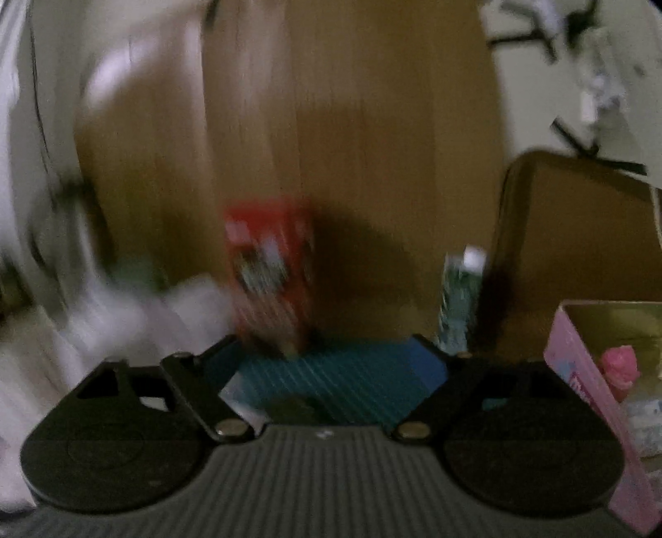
Operator: Between pixel (523, 260) and pixel (448, 413), which is further from where the shot was taken?
Robot: Pixel (523, 260)
Operator: How far into the scene is pixel (355, 380), counting from the camera? Round it. Say it as you would aloud.
Robot: Thirty-three centimetres
Operator: How long would a straight line from pixel (442, 192) to pixel (473, 50) be? Round it. Say it as you would aloud.
Robot: Eighteen centimetres
Operator: Report the depth difference of pixel (508, 261) with respect to pixel (418, 506). Round it. Say it as you would aloud.
Robot: Twenty-seven centimetres
